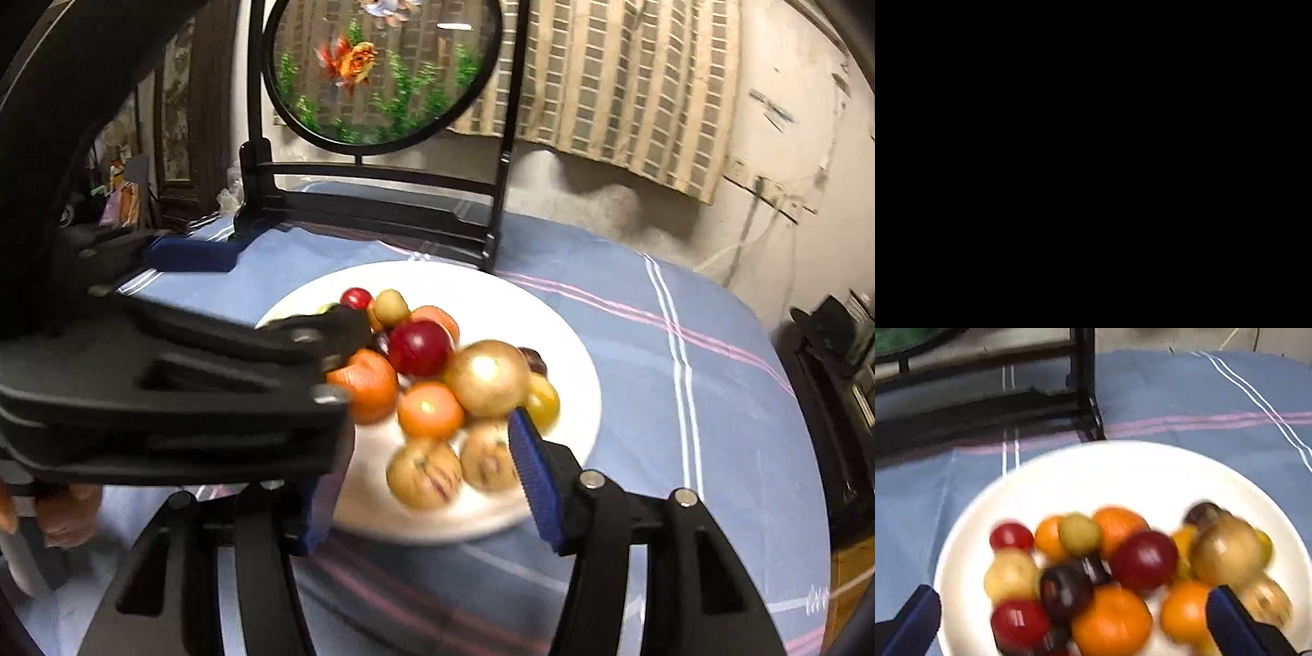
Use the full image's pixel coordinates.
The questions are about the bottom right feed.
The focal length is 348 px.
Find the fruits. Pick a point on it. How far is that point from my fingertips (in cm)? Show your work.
Where the fingertips would meet: at (1071, 581), depth ≈ 13.1 cm
Fruits: at (1143, 561), depth ≈ 18.9 cm
Forward = object depth − fingertip depth = 18.9 − 13.1 = 5.8 cm
Right of the fingertips ≈ 4.1 cm
Down from the fingertips ≈ 0.5 cm
Straight-line distance = √(forward² + right² + down²) = √(5.8² + 4.1² + 0.5²) = 7.1 cm
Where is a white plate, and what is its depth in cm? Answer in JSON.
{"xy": [1128, 476], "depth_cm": 29.3}
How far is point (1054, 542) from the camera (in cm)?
22.8
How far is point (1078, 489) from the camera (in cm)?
29.0
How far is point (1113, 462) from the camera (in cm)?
29.8
